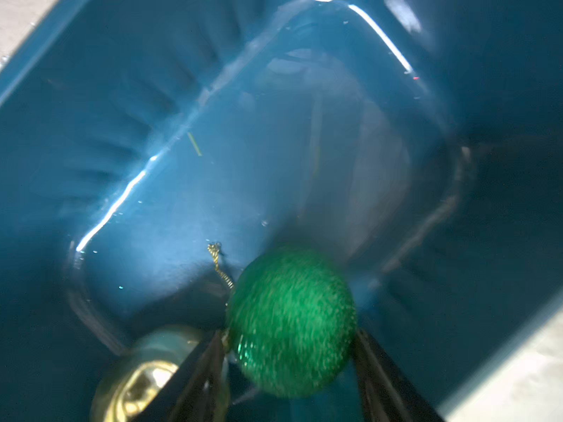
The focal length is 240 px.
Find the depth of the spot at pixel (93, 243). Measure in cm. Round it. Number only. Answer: 13
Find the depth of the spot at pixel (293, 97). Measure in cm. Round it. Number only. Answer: 13
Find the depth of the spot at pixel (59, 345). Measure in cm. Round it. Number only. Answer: 12
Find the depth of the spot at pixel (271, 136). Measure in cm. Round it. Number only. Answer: 13
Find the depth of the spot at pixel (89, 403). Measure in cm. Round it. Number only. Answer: 11
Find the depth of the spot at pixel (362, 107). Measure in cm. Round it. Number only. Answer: 13
